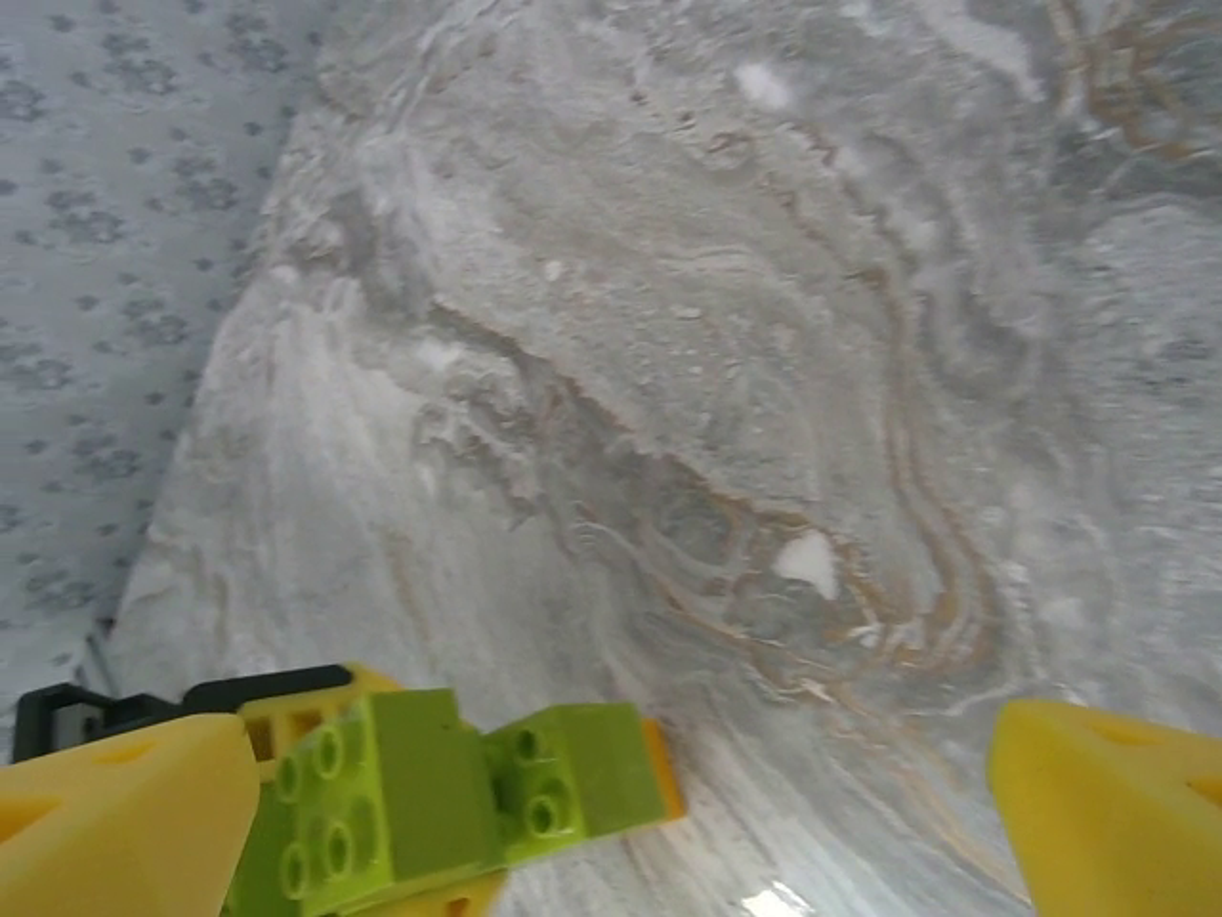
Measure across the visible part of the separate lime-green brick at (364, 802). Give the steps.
Real size ≈ 3.6 cm
Edge pixels: (292, 824), (485, 768)
Apparent size = √((485 - 292)² + (824 - 768)²) = 201 px
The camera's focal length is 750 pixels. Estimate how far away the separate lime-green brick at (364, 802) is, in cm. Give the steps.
Distance from the camera = focal length × real size / apparent size = 750 × 3.6 / 201 = 13.4 cm
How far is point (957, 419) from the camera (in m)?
0.207
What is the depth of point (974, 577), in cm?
19.6
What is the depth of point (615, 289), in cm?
30.6
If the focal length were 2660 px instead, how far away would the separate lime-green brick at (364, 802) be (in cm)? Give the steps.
Distance from the camera = focal length × real size / apparent size = 2660 × 3.6 / 201 = 47.6 cm
